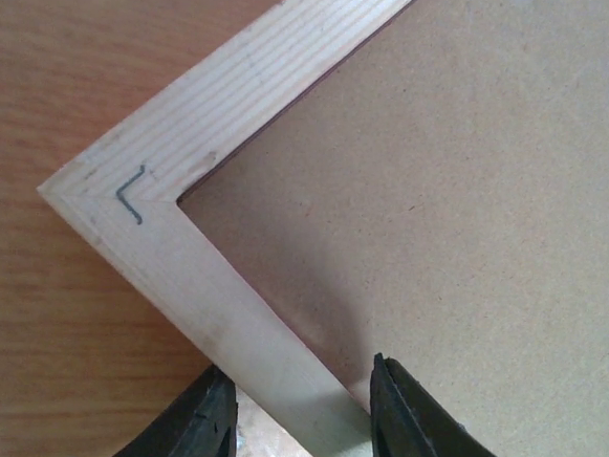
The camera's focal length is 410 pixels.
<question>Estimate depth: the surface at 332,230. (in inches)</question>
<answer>Depth: 4.0 inches.</answer>
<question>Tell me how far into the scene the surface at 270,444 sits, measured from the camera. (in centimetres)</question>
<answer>It's 10.0 centimetres away.</answer>
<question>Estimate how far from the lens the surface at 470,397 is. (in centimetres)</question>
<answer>Its depth is about 11.8 centimetres.</answer>
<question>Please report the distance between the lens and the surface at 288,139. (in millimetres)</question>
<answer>I'd estimate 96 millimetres.</answer>
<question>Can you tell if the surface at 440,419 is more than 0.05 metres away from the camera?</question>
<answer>yes</answer>
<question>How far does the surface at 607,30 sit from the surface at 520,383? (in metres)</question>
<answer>0.116 metres</answer>
